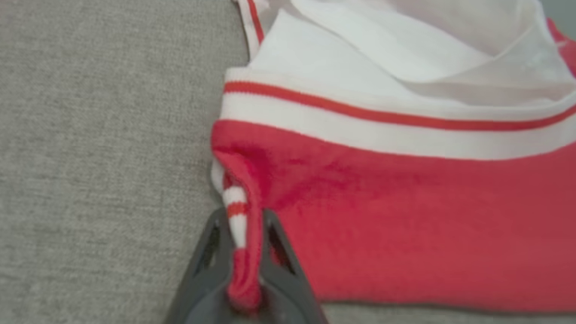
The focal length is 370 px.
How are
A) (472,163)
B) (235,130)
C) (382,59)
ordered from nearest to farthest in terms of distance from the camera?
(235,130) < (472,163) < (382,59)

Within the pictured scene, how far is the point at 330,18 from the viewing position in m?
0.182

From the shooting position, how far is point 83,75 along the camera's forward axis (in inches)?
4.79

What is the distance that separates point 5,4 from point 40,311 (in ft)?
0.421

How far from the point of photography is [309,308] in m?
0.070

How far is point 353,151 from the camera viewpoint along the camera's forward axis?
119 mm

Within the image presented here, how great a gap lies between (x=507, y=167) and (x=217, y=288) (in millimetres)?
126

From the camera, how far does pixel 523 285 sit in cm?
11.3

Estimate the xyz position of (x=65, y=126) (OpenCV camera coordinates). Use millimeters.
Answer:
(-68, -11, 106)

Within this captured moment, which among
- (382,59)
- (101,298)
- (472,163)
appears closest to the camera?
(101,298)

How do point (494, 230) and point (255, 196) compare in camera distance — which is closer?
point (255, 196)

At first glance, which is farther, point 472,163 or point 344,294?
point 472,163

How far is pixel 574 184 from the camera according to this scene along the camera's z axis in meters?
0.152

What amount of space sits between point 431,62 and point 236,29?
0.297 ft

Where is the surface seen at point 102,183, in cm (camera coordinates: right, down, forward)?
(-5.2, 0.6, 9.7)

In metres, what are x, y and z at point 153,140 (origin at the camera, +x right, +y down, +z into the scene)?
(-0.042, -0.007, 0.112)

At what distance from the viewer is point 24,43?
12.4cm

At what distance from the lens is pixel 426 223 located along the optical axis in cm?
11.8

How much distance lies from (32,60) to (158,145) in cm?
5.7

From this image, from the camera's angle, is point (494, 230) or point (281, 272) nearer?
point (281, 272)

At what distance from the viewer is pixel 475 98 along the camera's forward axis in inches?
6.62

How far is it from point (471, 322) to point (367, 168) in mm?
54

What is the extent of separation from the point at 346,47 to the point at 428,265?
104 millimetres
